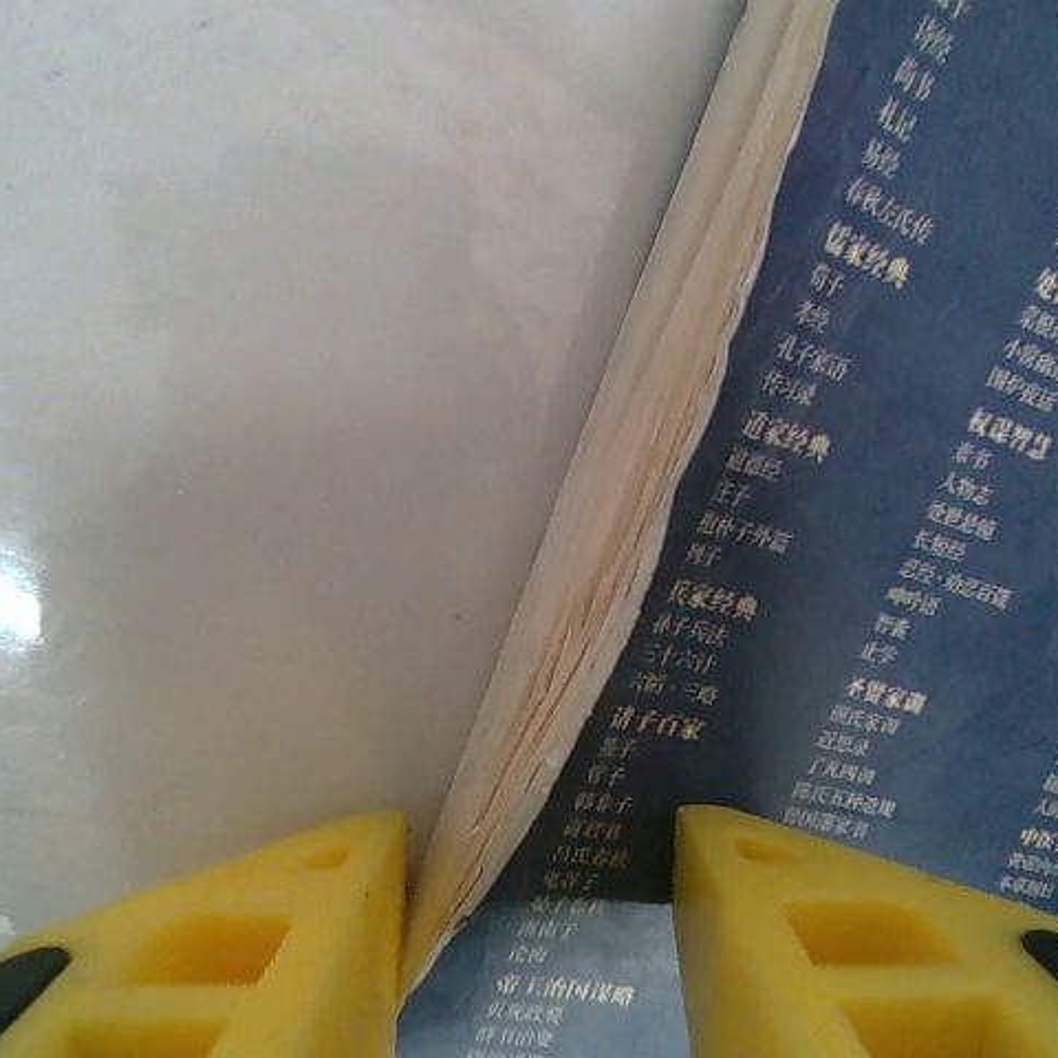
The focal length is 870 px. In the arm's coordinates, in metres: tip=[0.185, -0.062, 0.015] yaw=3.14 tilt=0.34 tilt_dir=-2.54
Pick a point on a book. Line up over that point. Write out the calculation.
Book: at (882, 583)
Going straight down, the gripper lands at: (542, 850)
Offset right in the image ≈ 0.034 m
Offset up in the image ≈ 0.029 m
Image right, in the arm's axes = (cos(yaw), sin(yaw)) = (cos(3.14), sin(3.14)) = (-1.000, 0.002)
Image up, in the arm's axes = (-sin(yaw), cos(yaw)) = (-0.002, -1.000)
Move = offset right × image right + offset up × image up = 0.034 × (-1.000, 0.002) + 0.029 × (-0.002, -1.000) = (-0.034, -0.029) m
New position = tip + move = (0.185, -0.062) + (-0.034, -0.029) = (0.151, -0.091) m
Length of the move = √((-0.034)² + (-0.029)²) = 0.045 m
Lined up already (within 0.02 m)? 0.045 ≥ 0.02, so no
